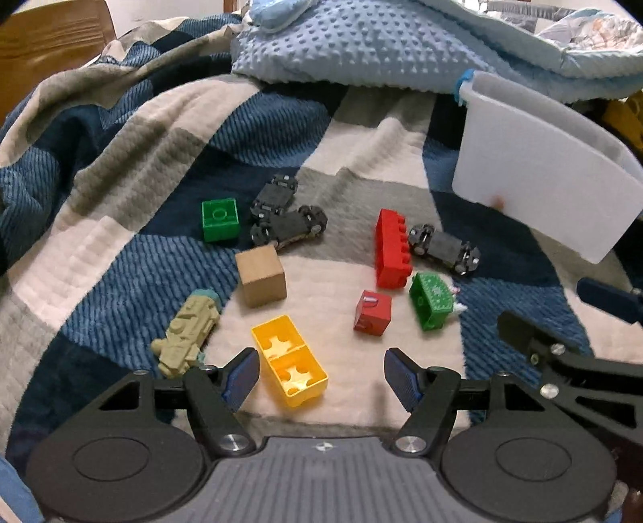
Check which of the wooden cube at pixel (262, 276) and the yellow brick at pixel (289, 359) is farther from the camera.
The wooden cube.

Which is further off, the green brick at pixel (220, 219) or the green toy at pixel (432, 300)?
The green brick.

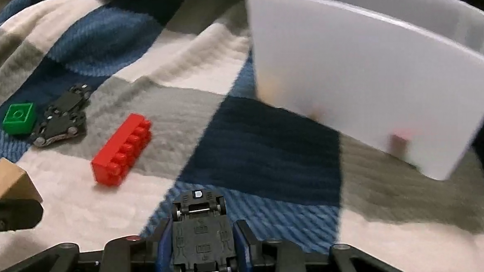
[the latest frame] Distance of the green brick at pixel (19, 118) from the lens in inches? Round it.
12 in.

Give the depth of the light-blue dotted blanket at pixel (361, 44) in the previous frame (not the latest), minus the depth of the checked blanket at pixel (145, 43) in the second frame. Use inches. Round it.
-5 in.

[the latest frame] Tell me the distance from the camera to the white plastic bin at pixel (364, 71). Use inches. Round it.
9 in.

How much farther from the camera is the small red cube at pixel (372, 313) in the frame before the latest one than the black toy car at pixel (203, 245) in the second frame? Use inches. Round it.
2 in.

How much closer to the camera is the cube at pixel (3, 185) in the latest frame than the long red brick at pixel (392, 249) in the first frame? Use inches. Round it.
3 in.

